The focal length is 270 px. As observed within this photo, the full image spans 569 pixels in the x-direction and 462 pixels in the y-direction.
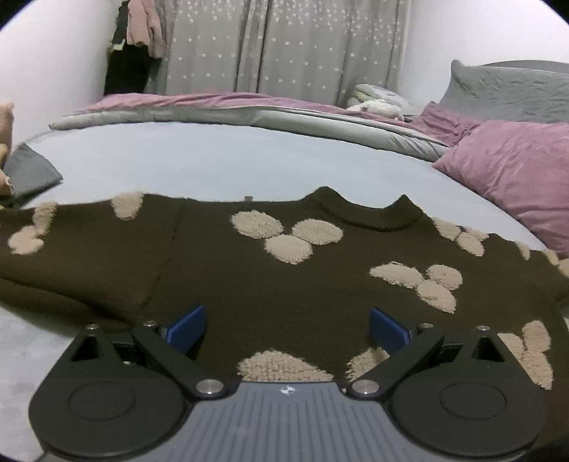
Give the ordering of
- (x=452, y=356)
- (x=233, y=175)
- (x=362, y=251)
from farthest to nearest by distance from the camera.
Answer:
(x=233, y=175) → (x=362, y=251) → (x=452, y=356)

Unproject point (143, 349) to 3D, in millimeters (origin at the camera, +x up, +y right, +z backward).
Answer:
(-35, -48, -76)

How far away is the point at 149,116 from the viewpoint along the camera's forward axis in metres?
0.843

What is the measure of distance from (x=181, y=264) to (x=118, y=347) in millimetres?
106

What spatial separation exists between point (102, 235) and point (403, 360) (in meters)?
0.231

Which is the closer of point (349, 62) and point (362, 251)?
point (362, 251)

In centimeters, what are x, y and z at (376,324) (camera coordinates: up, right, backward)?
(-4.0, 4.6, -12.5)

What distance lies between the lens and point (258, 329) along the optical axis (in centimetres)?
14.8

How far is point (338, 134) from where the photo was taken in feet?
2.799

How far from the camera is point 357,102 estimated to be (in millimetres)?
1889

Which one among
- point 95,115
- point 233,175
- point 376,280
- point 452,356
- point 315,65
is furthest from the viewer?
point 315,65

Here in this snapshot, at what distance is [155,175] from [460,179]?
82.3 centimetres

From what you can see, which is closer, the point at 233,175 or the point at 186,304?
the point at 186,304

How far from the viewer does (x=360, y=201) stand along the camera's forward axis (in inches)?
15.05

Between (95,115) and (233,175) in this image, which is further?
(95,115)

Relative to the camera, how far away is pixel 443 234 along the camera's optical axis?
0.284m

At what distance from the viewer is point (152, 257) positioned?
0.180 m

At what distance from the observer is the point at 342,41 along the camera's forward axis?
176.4 centimetres

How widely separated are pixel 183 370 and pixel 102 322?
4.25 inches

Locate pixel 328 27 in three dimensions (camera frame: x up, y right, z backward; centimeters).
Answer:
(189.5, 36.1, -169.6)

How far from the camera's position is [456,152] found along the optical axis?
719mm

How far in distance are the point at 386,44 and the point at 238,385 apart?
8.977 ft
